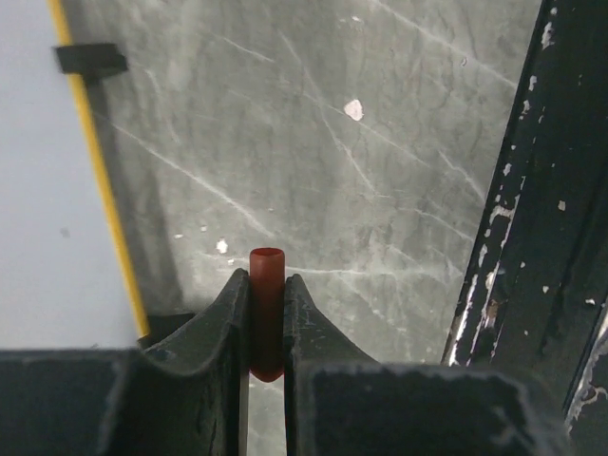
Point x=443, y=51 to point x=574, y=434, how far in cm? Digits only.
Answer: 20.1
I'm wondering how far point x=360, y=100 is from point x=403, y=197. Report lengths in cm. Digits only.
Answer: 5.4
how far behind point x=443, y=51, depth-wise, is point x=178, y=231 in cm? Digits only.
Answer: 5.1
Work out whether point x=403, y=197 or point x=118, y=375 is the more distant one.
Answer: point x=403, y=197
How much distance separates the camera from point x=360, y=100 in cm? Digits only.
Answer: 20.9
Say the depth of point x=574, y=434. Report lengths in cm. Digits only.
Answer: 20.9
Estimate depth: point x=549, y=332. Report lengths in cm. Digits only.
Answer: 20.5
